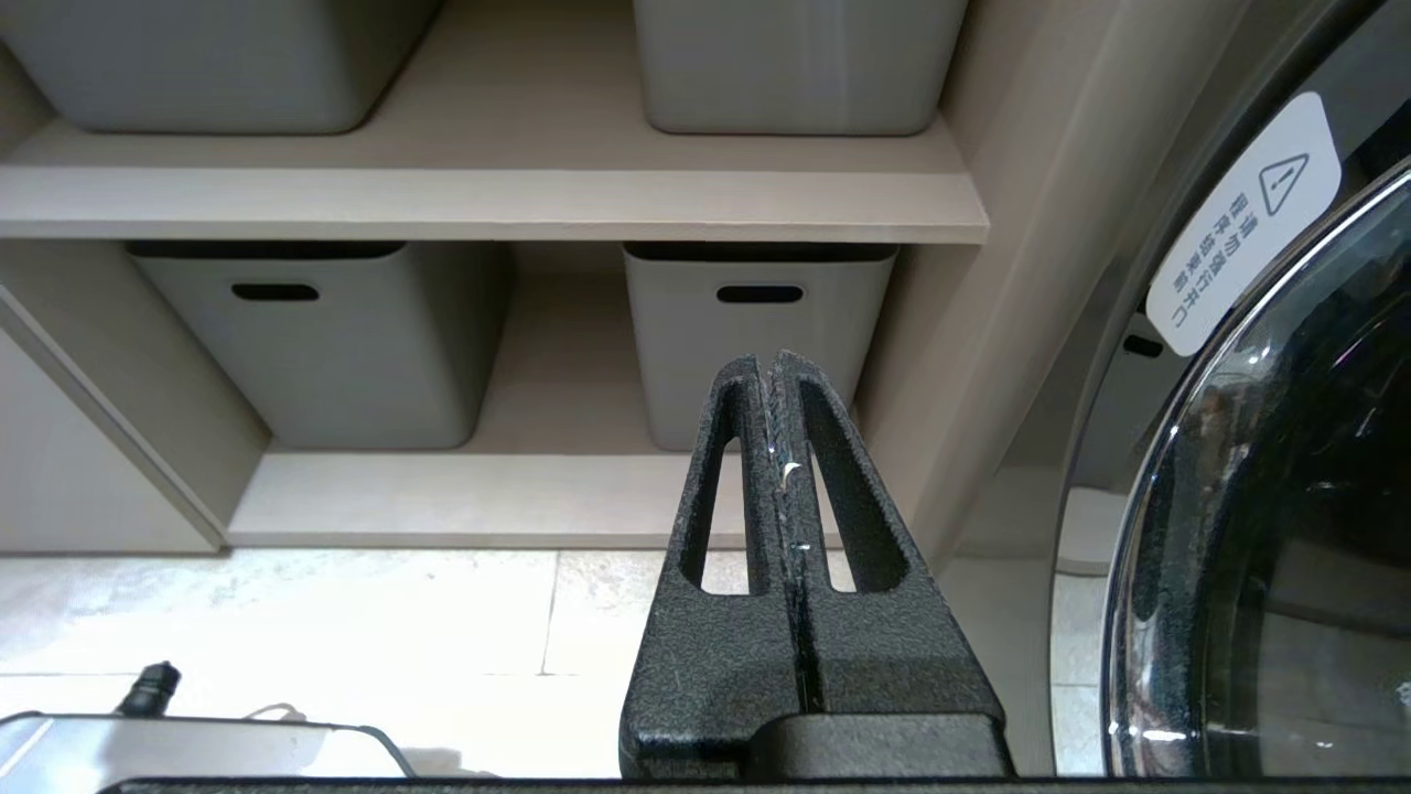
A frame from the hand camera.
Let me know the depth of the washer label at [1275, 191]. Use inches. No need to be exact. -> 10 in.
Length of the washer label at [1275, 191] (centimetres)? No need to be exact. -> 10 cm.
